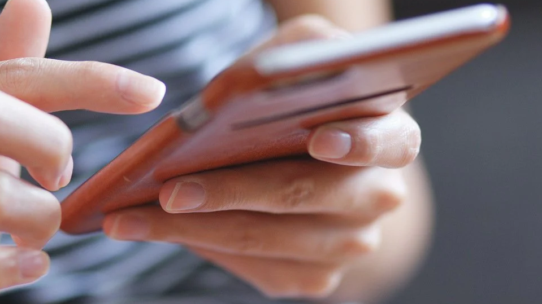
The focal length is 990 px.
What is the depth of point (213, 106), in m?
0.283
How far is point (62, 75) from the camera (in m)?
0.336
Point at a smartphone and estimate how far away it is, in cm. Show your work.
Location: (285, 102)
Opposite edges: (65, 199), (506, 11)
Size in the image = √((506 - 65)² + (199 - 11)²) = 479 px
Physical size ≈ 14.5 cm
Distance from the camera = focal length × physical size / size in the image = 990 × 14.5 / 479 = 30.0 cm
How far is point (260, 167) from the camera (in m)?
0.380
